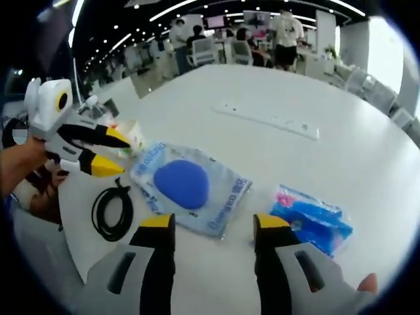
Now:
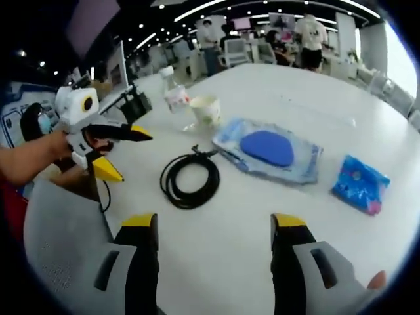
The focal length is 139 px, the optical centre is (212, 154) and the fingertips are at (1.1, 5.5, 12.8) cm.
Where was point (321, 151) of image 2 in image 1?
[247, 186]
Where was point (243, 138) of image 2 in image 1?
[157, 171]
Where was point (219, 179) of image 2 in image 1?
[132, 217]
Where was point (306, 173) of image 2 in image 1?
[214, 222]
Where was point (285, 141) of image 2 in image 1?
[202, 174]
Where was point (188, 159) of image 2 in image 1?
[111, 193]
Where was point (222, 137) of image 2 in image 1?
[139, 169]
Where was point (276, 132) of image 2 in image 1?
[195, 162]
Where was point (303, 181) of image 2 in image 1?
[206, 233]
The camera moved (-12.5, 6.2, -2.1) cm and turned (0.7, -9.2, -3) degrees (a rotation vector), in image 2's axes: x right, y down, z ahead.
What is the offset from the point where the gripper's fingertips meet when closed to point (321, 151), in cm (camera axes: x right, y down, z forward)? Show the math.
In image 1: (247, 186)
Lens distortion: too large to triangulate
Depth by eye ≈ 19.9 cm
Right of the camera ≈ 19.9 cm
Down from the camera ≈ -0.7 cm
Offset = (right, down, depth) − fingertips = (19.9, -0.7, 19.9) − (1.1, 5.5, 12.8) = (18.8, -6.2, 7.1) cm
Would closing now pinch that exact spot? no
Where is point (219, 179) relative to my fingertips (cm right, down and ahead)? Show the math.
In image 1: (132, 217)
Lens distortion: too large to triangulate
Depth by eye ≈ 23.6 cm
Right of the camera = (x − centre x) × depth / focal length = (219 − 212) × 23.6 / 139 = 1.2 cm
Down from the camera = (y − centre y) × depth / focal length = (179 − 154) × 23.6 / 139 = 4.2 cm
Offset = (right, down, depth) − fingertips = (1.2, 4.2, 23.6) − (1.1, 5.5, 12.8) = (0.1, -1.3, 10.8) cm
Would closing now pinch that exact spot? no
